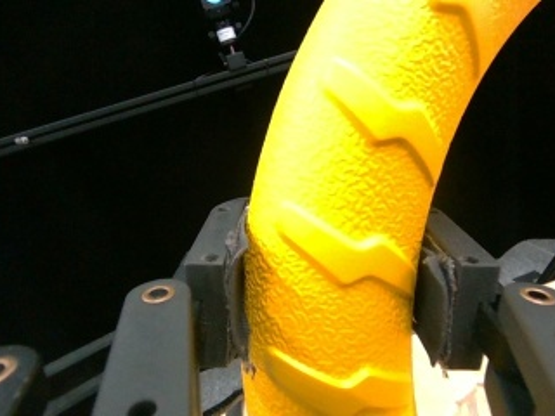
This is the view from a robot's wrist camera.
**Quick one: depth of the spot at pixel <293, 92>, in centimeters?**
approx. 7.8 centimeters

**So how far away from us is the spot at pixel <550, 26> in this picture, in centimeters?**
approx. 104.4 centimeters

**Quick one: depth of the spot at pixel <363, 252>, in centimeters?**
approx. 7.5 centimeters

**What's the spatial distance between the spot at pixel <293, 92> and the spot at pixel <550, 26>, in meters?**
approx. 1.338 meters

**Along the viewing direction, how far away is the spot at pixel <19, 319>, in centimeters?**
approx. 111.7 centimeters

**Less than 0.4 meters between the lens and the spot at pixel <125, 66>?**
no

